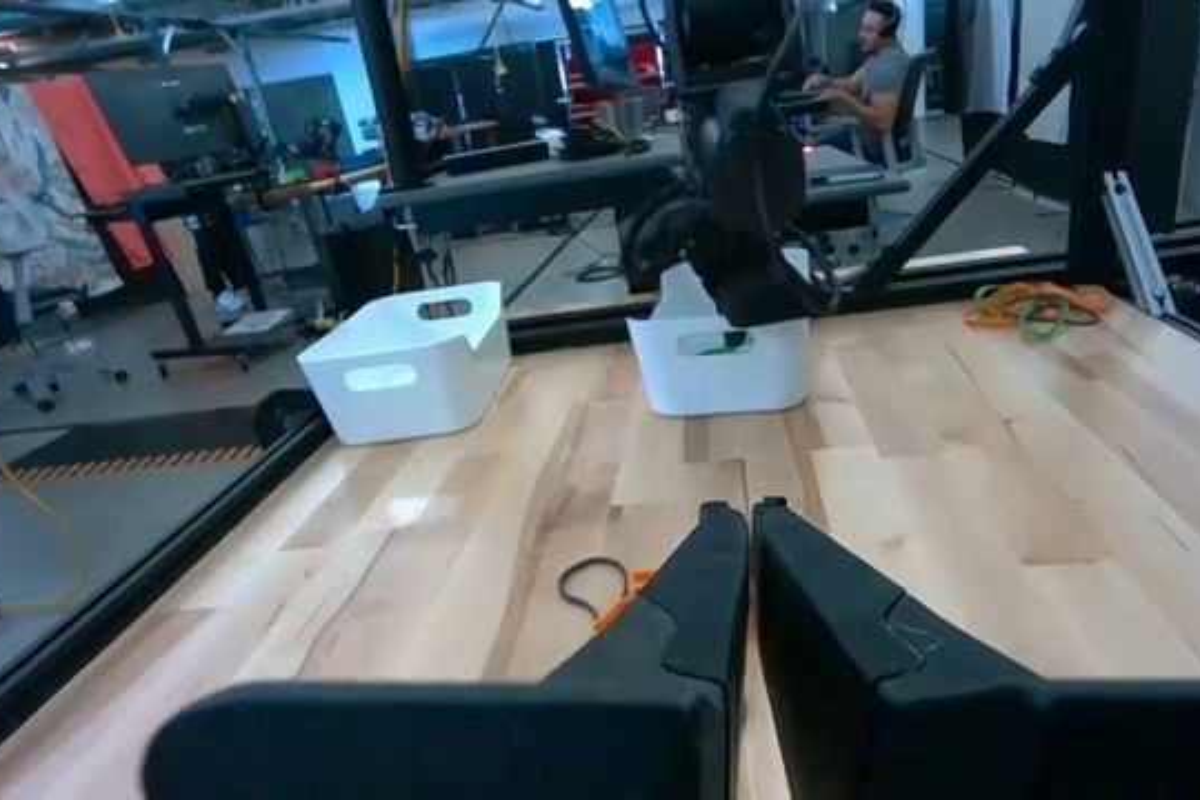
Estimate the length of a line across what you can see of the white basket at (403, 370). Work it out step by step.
True size ≈ 18.3 cm
Edges: (310, 379), (510, 351)
Apparent size = √((510 − 310)² + (379 − 351)²) = 202 px
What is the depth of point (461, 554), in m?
0.432
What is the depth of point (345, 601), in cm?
40.5
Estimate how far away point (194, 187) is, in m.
3.233
